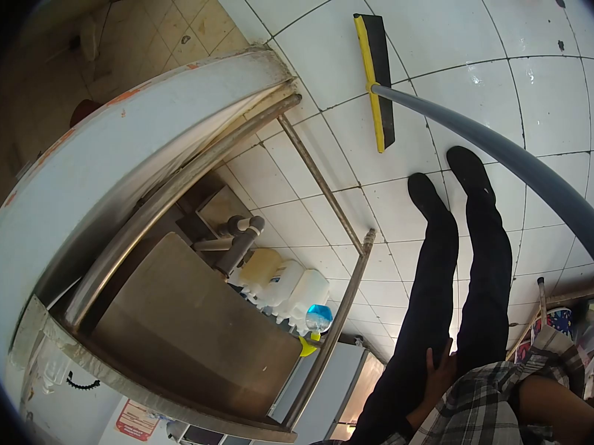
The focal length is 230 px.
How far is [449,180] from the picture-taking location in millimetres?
587

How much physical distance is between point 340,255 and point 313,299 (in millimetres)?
355

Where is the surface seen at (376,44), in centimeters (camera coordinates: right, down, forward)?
(18.5, -43.1, 39.8)

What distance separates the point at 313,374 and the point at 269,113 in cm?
72.4

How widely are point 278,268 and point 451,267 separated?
3.348 ft

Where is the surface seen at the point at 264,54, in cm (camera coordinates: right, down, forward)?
(-10.2, -48.7, 52.5)

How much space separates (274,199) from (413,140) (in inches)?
26.29

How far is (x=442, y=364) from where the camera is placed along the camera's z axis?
0.33m

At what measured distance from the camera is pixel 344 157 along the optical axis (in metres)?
0.73

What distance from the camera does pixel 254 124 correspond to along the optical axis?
48.3cm

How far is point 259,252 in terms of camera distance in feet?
4.80

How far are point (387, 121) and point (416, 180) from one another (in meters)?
0.23

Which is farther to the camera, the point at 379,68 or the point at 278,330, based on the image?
the point at 278,330

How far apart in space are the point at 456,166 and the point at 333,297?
120.6cm

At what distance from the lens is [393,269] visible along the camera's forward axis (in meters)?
1.01

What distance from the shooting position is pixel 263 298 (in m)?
1.36

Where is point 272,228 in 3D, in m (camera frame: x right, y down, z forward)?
(-0.137, 0.033, 1.271)

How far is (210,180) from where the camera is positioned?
121.0cm

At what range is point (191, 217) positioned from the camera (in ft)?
4.43
